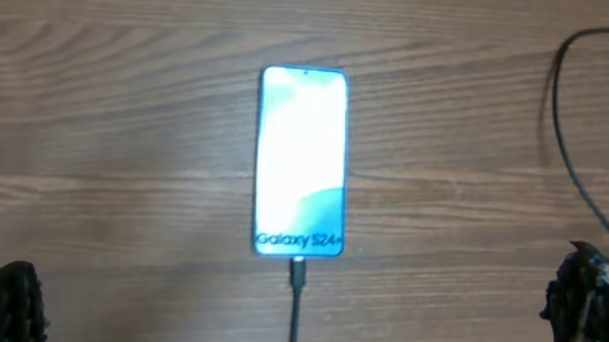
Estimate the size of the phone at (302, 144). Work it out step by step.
True span ≈ 15.8 cm
Edge pixels: (298, 255), (305, 65)
Span in the image = √((305 − 298)² + (255 − 65)²) = 190 px
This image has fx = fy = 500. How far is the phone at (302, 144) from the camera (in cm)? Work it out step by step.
Depth = focal length × true span / span in the image = 500 × 15.8 / 190 = 41.6 cm
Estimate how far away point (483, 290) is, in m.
0.441
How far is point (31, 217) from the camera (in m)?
0.378
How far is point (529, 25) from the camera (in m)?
0.492
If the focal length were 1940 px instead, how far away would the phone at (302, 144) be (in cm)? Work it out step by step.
Depth = focal length × true span / span in the image = 1940 × 15.8 / 190 = 161.3 cm
